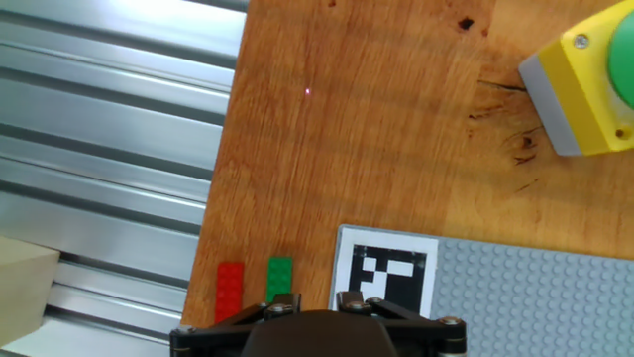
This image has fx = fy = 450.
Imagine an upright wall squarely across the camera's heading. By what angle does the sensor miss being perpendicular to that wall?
4 deg

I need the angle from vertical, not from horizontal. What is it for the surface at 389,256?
89 deg

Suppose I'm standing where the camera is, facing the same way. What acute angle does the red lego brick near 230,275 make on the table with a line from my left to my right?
88 deg

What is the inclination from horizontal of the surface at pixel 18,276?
88 deg

